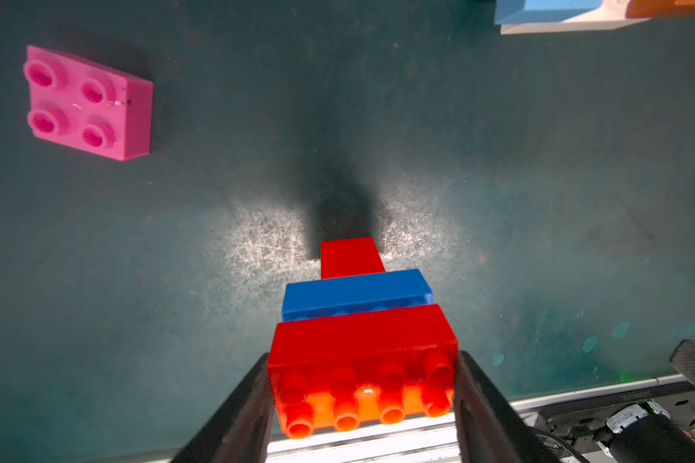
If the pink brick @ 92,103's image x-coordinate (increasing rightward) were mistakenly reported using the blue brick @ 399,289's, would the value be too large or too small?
too large
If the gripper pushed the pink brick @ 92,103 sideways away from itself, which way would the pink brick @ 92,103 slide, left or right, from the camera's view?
left
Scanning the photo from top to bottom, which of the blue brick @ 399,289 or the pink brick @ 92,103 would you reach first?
the pink brick
